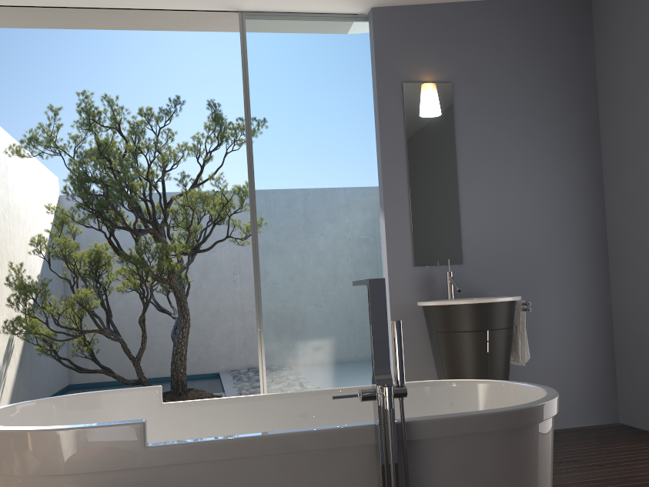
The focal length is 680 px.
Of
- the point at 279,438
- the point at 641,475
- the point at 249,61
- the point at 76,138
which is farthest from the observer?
the point at 76,138

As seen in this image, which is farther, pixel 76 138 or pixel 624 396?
pixel 76 138

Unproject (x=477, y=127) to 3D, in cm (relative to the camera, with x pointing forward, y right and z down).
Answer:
(483, 108, -81)

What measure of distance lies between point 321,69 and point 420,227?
1.29m

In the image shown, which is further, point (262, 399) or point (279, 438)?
point (262, 399)

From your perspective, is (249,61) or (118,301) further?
(118,301)

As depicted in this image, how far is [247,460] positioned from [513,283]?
3.21m

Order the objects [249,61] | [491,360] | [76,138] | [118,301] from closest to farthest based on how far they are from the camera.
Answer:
[491,360]
[249,61]
[76,138]
[118,301]

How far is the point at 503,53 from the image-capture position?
4.92 metres

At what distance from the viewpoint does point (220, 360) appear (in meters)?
10.2

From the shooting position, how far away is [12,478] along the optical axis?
196cm

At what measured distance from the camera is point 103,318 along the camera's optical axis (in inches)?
392

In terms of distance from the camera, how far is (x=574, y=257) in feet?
16.0

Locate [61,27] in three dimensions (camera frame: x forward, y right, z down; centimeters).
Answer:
(480, -181, -148)

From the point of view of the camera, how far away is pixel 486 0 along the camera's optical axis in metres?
4.93

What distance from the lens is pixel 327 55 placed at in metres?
4.80

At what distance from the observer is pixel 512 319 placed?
412 centimetres

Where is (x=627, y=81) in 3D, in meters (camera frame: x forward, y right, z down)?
(4.69, 2.06, -1.10)

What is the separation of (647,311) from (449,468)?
9.77ft

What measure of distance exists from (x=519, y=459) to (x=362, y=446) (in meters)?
0.55

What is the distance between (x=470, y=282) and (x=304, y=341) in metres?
1.23

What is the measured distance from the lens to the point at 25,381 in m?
7.42

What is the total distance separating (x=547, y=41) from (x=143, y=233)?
4056 mm
